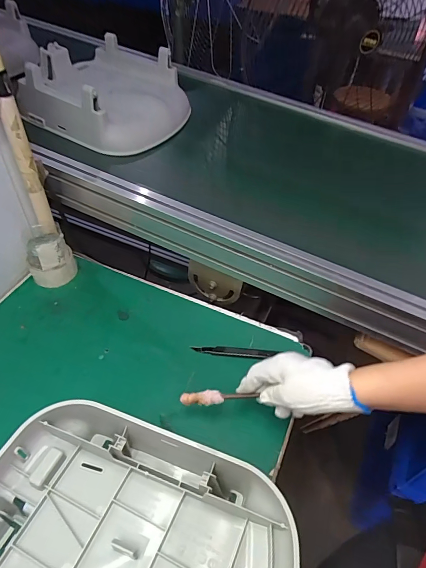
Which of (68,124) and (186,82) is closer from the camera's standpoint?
(68,124)

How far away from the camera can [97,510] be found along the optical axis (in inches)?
15.78

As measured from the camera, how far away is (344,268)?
1.938ft

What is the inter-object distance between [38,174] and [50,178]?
6.4 centimetres

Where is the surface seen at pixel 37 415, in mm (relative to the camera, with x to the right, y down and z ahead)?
(-198, 149, 425)

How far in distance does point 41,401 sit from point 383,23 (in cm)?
126.0

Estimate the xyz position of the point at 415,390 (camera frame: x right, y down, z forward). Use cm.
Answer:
(20.7, 10.9, 38.4)

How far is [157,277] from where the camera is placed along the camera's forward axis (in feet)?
5.660

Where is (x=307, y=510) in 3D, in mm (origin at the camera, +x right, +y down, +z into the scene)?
(309, 744, 1235)

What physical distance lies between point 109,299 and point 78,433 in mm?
274

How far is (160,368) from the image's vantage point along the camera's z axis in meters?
0.604

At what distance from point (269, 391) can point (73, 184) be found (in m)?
0.486

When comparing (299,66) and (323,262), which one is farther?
(299,66)

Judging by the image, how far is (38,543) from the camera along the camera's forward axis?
14.88 inches

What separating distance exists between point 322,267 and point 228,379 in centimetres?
22.9

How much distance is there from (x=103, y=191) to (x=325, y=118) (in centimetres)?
59.2

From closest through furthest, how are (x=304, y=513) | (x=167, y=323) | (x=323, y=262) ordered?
1. (x=323, y=262)
2. (x=167, y=323)
3. (x=304, y=513)

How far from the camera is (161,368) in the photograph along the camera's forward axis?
1.981 ft

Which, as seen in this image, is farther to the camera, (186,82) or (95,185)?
(186,82)

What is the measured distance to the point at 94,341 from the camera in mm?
629

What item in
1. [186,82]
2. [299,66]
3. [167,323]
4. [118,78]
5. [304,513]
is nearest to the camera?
[167,323]

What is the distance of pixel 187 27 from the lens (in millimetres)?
1160

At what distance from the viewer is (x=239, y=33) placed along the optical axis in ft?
3.389
